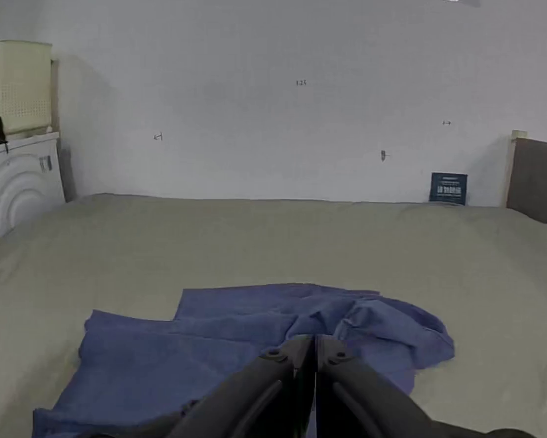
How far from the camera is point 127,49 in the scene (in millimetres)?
1048

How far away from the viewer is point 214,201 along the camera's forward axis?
1.106 metres

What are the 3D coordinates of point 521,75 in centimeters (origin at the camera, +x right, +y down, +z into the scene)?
(106.8, -64.2, 78.8)

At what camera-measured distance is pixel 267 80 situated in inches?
39.96

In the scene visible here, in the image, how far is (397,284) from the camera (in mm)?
492

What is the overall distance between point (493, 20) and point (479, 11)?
0.078 metres

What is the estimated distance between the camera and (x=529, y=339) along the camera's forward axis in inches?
11.36

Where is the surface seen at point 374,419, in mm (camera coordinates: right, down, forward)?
(23, 50, 54)

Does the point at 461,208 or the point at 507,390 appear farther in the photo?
the point at 461,208

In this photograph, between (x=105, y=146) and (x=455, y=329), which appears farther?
(x=105, y=146)

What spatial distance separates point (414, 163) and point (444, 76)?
1.284ft

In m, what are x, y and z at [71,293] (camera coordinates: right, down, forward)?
(-0.426, 0.153, 0.483)

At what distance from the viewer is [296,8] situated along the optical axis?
0.898 metres

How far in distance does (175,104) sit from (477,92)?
128.0cm

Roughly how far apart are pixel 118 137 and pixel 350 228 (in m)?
1.131

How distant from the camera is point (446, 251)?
592 millimetres

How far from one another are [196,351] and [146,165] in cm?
108.0

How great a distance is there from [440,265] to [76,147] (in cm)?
167.3

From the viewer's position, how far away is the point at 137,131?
117.0 centimetres

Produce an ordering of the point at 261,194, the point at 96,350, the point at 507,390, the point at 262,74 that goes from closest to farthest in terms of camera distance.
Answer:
the point at 507,390 → the point at 96,350 → the point at 262,74 → the point at 261,194

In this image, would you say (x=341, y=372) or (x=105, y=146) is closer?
(x=341, y=372)

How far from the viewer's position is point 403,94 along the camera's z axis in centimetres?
94.3

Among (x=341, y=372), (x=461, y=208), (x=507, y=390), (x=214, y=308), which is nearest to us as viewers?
(x=341, y=372)
